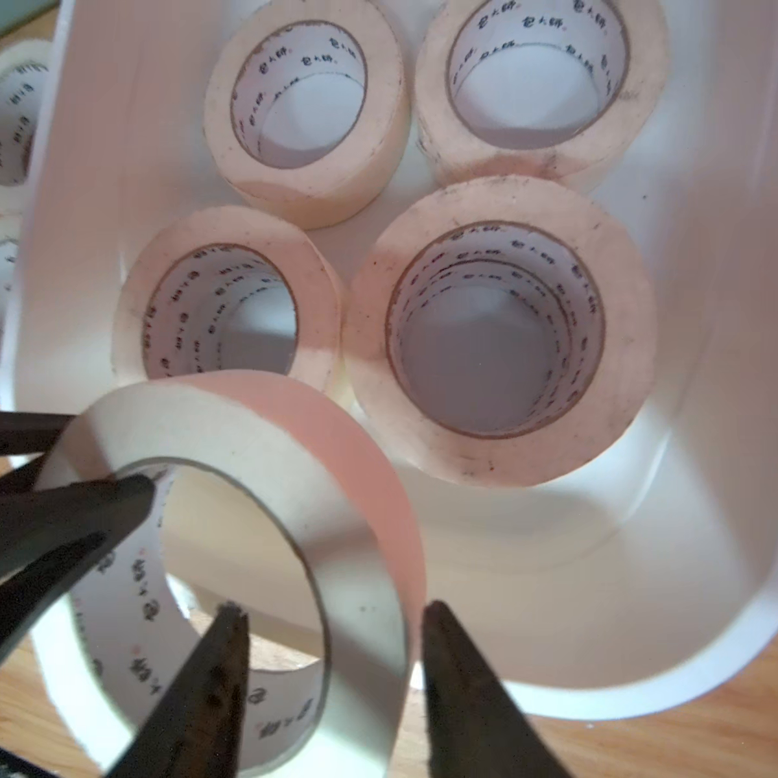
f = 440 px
- To get my fingers lined up with the cream tape roll near (304, 44), which way and how far do I move sideways (millimeters)? Leave out the unit. Positive means right.
= -20
- What's the forward offset of the cream tape roll near (304, 44) from the fingertips along the tool axis (millimeters)? Leave out the unit.
= 250
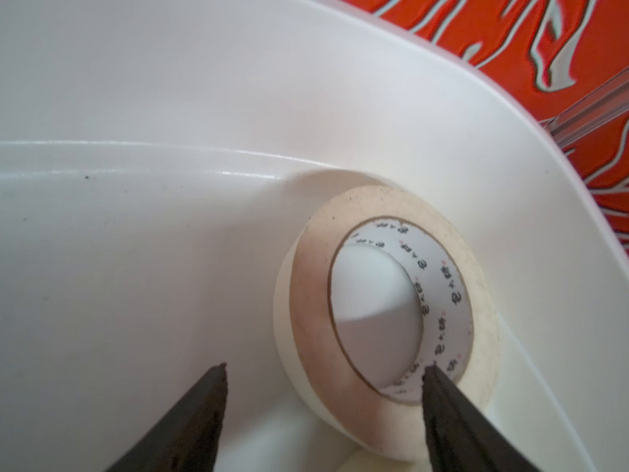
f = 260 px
- To get my fingers lined up with the roll near (381, 217), which way and how far do I move sideways (millimeters)? Leave out the unit. Count right as positive.
= 32
- What's the forward offset of the roll near (381, 217) from the fingertips along the tool axis (millimeters)? Leave out the unit.
= 65
